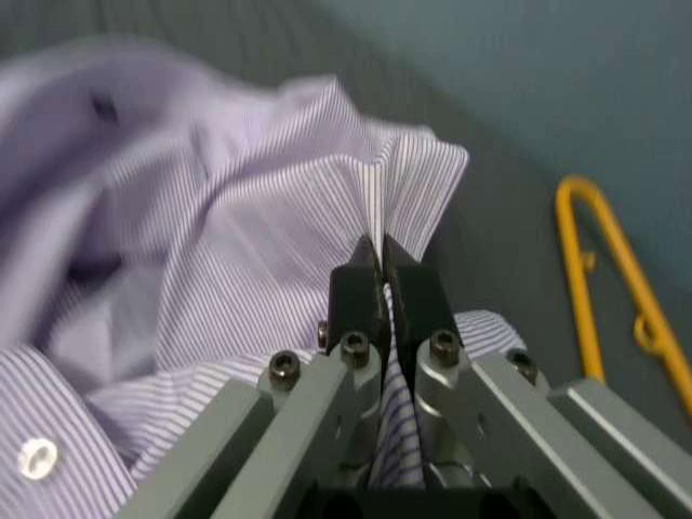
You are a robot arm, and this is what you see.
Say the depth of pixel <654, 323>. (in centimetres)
31.9 cm
